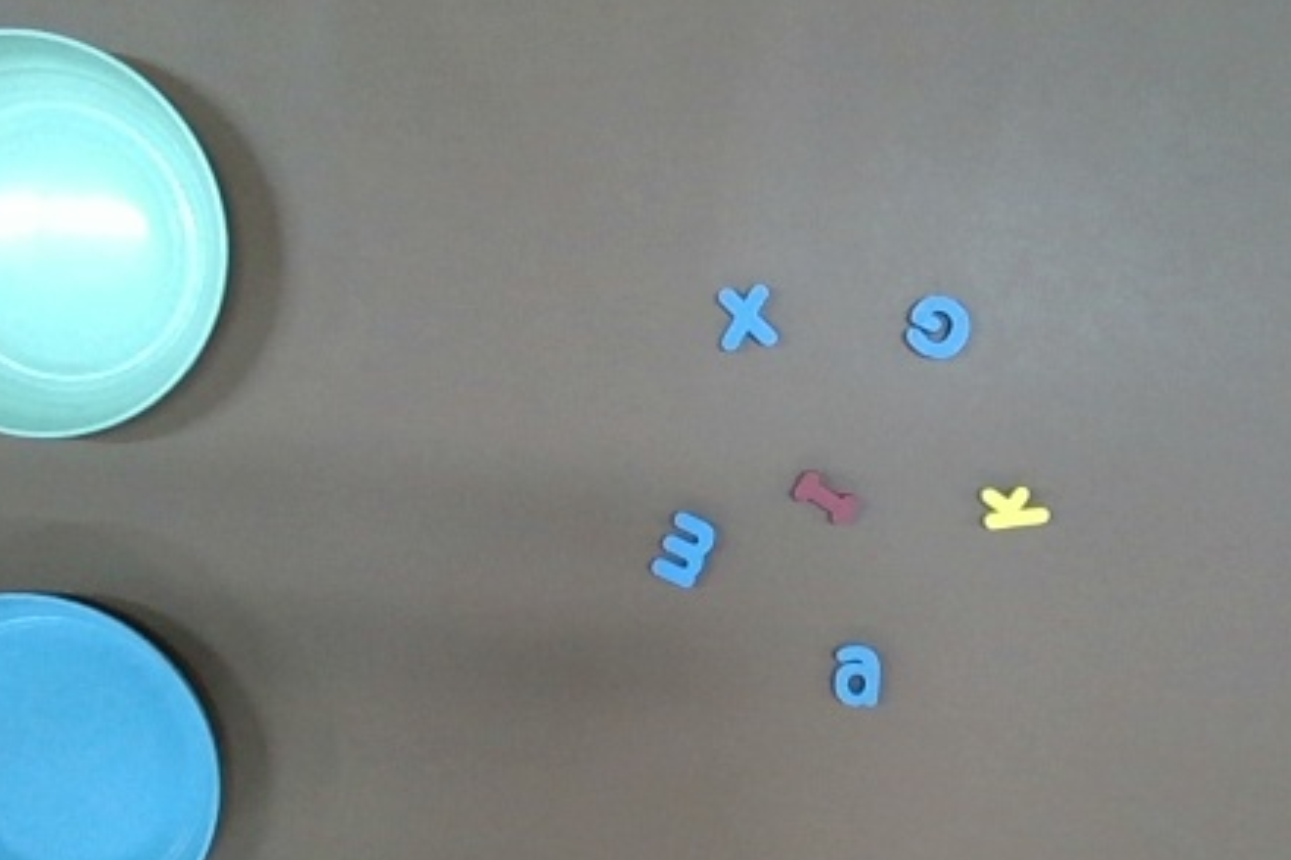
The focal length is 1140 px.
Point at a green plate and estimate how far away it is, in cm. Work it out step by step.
Pixel: (36, 230)
Edges: (36, 33), (36, 435)
Size in the image = 435 - 33 = 402 px
Actual size: about 19.8 cm
Depth = focal length * actual size / size in the image = 1140 * 19.8 / 402 = 56.1 cm
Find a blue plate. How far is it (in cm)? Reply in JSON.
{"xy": [36, 788], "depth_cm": 61.7}
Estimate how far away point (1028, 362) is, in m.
0.587
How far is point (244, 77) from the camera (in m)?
0.571
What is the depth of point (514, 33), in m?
0.567
